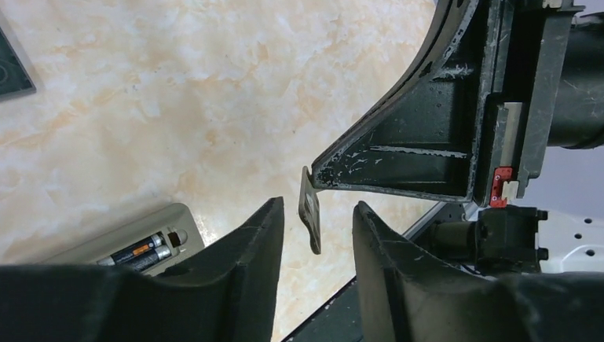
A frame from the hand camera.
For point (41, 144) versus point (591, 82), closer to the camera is point (591, 82).
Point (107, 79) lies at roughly 26.6 cm from the camera.
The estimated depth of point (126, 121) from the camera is 27.2 cm.
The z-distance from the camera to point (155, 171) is 28.1 cm.
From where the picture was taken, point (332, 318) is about 37.6 cm away.
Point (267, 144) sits 35.2 cm from the camera.
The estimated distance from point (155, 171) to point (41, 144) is 7.6 cm.
